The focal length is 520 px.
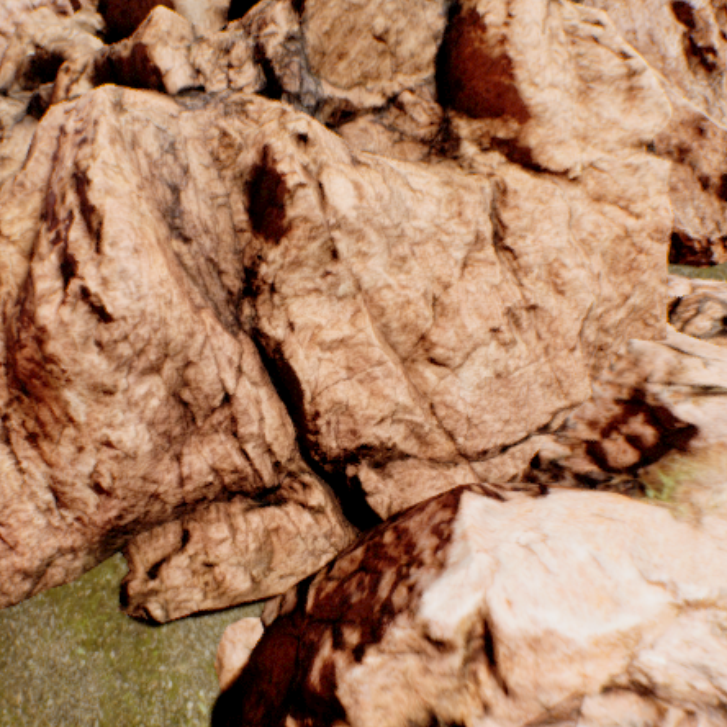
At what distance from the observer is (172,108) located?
7.35 m

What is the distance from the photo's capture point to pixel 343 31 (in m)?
8.01

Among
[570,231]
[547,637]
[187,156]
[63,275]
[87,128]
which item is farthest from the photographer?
[570,231]

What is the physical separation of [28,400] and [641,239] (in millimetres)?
8620

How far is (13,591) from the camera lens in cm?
669

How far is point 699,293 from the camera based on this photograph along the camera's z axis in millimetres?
9094

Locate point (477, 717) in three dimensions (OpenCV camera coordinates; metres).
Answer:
(1.02, 3.20, 4.50)

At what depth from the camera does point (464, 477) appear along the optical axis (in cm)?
731

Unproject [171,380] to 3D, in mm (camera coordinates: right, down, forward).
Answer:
(-2486, 240, 6521)

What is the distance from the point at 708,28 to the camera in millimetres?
10476

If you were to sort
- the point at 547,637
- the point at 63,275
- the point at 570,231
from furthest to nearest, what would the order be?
1. the point at 570,231
2. the point at 63,275
3. the point at 547,637

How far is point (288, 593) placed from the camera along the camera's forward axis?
6.72 metres

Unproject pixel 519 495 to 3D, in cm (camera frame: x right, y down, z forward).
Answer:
(189, 165, 653)

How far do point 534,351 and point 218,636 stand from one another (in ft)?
19.3

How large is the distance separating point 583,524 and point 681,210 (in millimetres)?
6832

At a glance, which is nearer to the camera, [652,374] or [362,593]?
[362,593]

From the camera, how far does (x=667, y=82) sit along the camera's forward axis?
10.5 meters

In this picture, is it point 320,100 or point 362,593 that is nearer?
point 362,593

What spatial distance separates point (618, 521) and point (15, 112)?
11.3 meters

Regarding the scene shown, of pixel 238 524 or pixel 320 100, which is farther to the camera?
pixel 320 100

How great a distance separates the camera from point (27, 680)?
6.09 meters

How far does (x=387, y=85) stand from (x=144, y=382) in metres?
5.73

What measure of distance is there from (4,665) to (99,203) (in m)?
6.26
